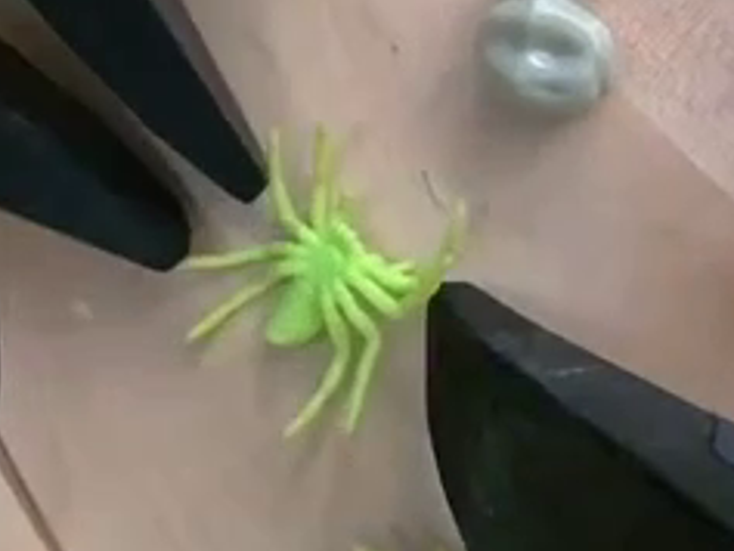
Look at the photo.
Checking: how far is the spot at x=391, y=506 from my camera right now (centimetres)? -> Around 11.7 centimetres
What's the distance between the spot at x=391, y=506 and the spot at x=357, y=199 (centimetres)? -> Around 3.4 centimetres
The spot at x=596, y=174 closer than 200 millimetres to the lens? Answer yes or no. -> Yes
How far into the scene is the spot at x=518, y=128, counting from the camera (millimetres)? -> Around 115 millimetres
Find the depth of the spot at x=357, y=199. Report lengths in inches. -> Around 4.7 inches
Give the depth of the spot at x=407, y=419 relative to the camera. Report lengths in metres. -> Around 0.117 metres
